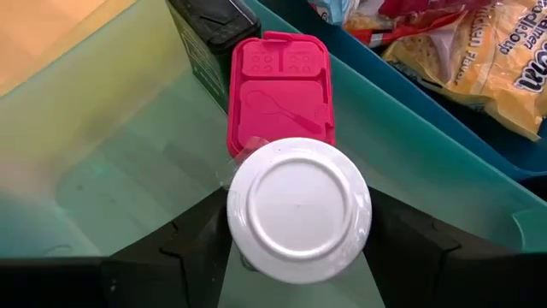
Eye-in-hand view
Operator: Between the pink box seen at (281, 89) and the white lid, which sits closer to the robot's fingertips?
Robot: white lid
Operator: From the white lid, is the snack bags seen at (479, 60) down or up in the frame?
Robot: up
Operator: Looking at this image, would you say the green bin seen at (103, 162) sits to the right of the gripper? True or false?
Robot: False.
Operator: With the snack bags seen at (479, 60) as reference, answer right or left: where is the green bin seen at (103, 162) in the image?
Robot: left
